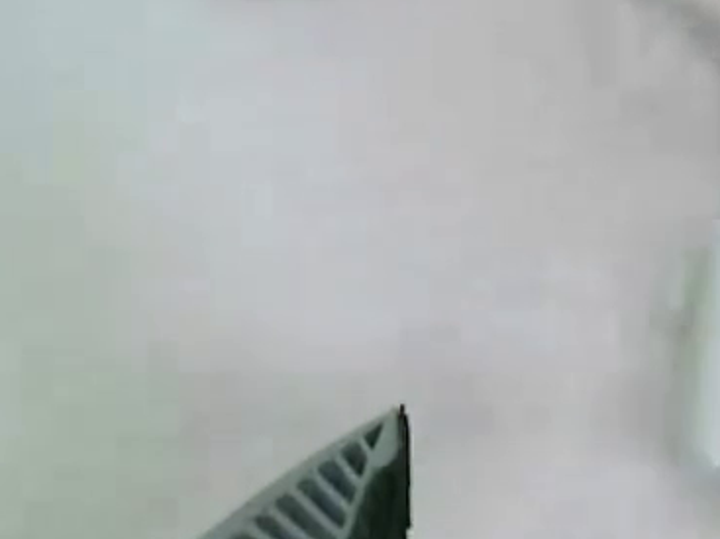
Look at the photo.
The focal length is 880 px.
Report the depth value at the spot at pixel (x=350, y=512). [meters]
0.104 meters
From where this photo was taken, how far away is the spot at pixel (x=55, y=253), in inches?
9.4 inches
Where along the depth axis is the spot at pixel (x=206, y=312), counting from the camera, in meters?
0.223 meters
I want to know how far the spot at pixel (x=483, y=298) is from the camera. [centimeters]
19.7 centimeters
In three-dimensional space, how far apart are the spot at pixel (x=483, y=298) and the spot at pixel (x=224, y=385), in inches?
2.7 inches
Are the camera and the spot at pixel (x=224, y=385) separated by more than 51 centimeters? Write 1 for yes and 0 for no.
0
